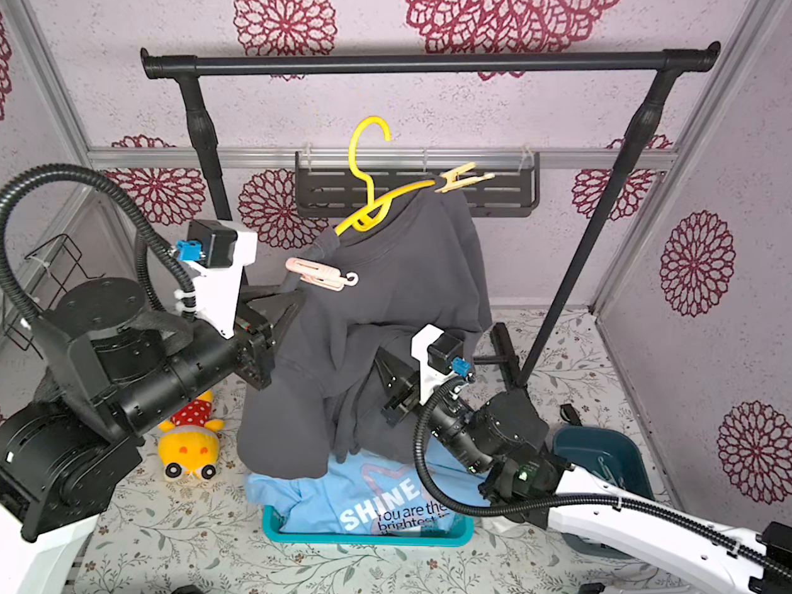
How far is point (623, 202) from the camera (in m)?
1.05
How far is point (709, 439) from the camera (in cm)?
90.9
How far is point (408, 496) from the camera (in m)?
0.79
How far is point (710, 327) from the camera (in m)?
0.90
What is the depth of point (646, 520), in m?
0.46
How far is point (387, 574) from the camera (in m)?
0.82
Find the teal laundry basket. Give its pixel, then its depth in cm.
(460, 540), 76.3 cm
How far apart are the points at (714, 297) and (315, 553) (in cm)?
89.0
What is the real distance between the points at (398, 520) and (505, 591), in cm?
23.8
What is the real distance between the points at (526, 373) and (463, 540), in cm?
41.0
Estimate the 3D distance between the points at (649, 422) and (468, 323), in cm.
67.8
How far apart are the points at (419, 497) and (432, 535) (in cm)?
13.9
